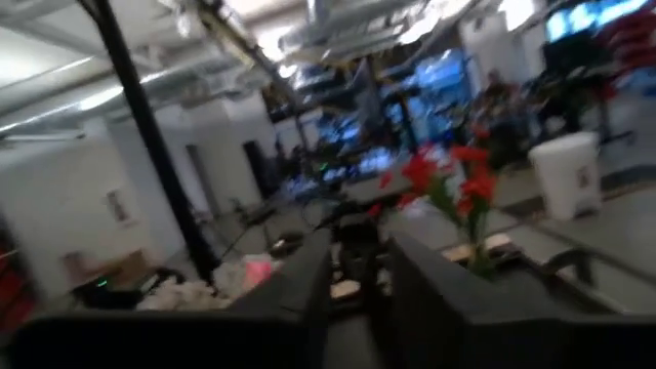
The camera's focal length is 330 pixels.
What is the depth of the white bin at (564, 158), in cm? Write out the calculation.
Real span ~ 65.1 cm
Edge pixels: (561, 138), (584, 211)
Span in pixels = sqrt((584 - 561)**2 + (211 - 138)**2) = 77 px
Distance from the camera = focal length * real span / span in pixels = 330 * 65.1 / 77 = 279.0 cm
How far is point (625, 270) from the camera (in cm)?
189.2
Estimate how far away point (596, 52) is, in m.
3.930
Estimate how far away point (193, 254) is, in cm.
77.1
